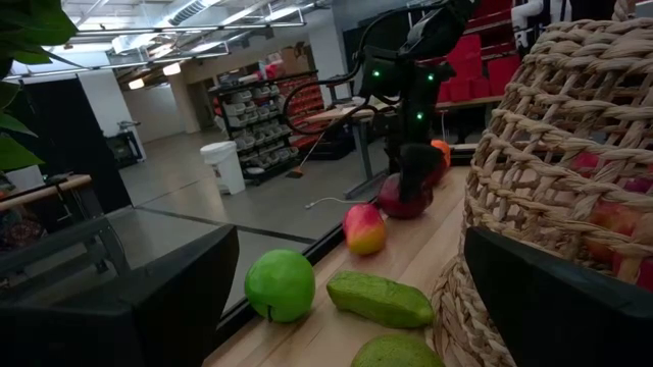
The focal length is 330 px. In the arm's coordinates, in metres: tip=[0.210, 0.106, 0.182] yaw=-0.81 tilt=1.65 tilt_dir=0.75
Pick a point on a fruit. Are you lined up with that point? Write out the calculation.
Fruit: at (389, 302)
Spot straight below the gripper: below the image
Offset right in the image ≈ 0.021 m
Offset up in the image ≈ 0.194 m
Image right, in the arm's axes = (cos(yaw), sin(yaw)) = (cos(-0.81), sin(-0.81)) = (0.689, -0.724)
Image up, in the arm's axes = (-sin(yaw), cos(yaw)) = (0.724, 0.689)
Move = offset right × image right + offset up × image up = 0.021 × (0.689, -0.724) + 0.194 × (0.724, 0.689) = (0.155, 0.118) m
Goal = tip + move = (0.210, 0.106) + (0.155, 0.118) = (0.365, 0.224) m
Length of the move = √(0.155² + 0.118²) = 0.195 m
Lined up (within 0.02 m)? 0.195 ≥ 0.02, so no
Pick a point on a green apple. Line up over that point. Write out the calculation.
Green apple: at (280, 279)
Spot straight below the gripper: below the image
Offset right in the image ≈ -0.094 m
Offset up in the image ≈ 0.229 m
Image right, in the arm's axes = (cos(yaw), sin(yaw)) = (cos(-0.81), sin(-0.81)) = (0.689, -0.724)
Image up, in the arm's axes = (-sin(yaw), cos(yaw)) = (0.724, 0.689)
Move = offset right × image right + offset up × image up = -0.094 × (0.689, -0.724) + 0.229 × (0.724, 0.689) = (0.101, 0.226) m
Goal = tip + move = (0.210, 0.106) + (0.101, 0.226) = (0.311, 0.332) m
Length of the move = √(0.101² + 0.226²) = 0.248 m
Lined up to begin with (within 0.02 m)? 0.248 ≥ 0.02, so no
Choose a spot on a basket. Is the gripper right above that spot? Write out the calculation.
Basket: at (572, 113)
Spot straight below the gripper: below the image
Offset right in the image ≈ 0.133 m
Offset up in the image ≈ 0.090 m
Image right, in the arm's axes = (cos(yaw), sin(yaw)) = (cos(-0.81), sin(-0.81)) = (0.689, -0.724)
Image up, in the arm's axes = (-sin(yaw), cos(yaw)) = (0.724, 0.689)
Move = offset right × image right + offset up × image up = 0.133 × (0.689, -0.724) + 0.090 × (0.724, 0.689) = (0.157, -0.034) m
Goal = tip + move = (0.210, 0.106) + (0.157, -0.034) = (0.367, 0.072) m
Length of the move = √(0.157² + (-0.034)²) = 0.161 m
Lined up (within 0.02 m)? 0.161 ≥ 0.02, so no
